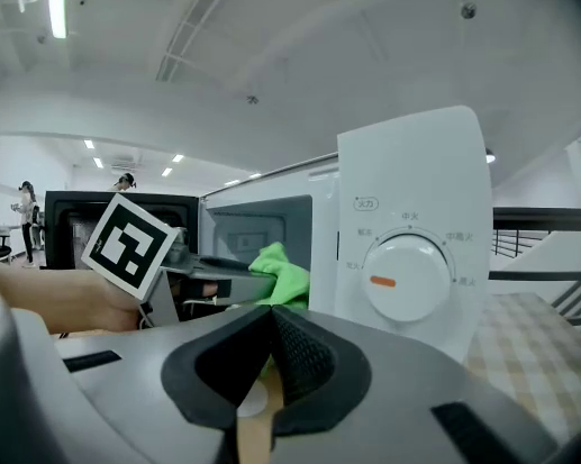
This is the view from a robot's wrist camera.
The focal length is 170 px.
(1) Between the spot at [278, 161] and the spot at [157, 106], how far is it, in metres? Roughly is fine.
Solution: 2.9 metres
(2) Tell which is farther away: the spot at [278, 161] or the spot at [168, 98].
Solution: the spot at [278, 161]
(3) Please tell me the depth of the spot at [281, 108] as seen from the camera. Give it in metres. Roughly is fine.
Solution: 3.2 metres
